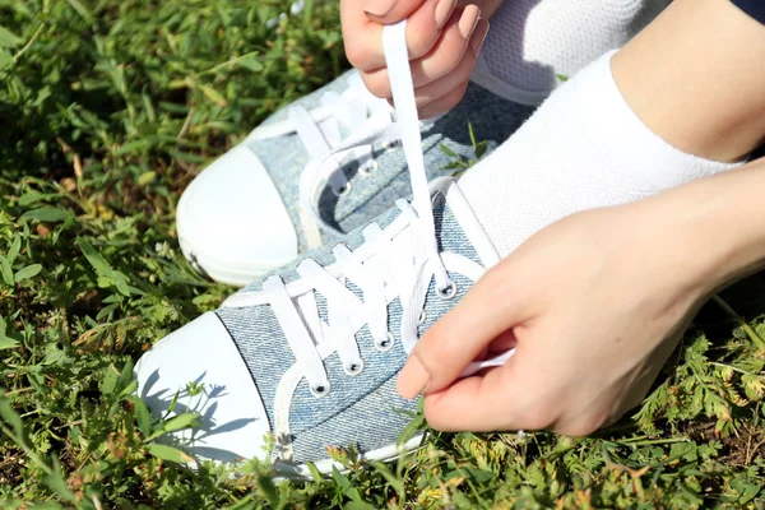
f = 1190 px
- the sneaker at 327,329 est. width: 4 in
- depth at the white sock at 574,162: 22 in
- true distance the sneaker at 327,329 to the white sock at 574,162: 6 in
- viewer distance to the shoe toe cap at 216,395: 22 in
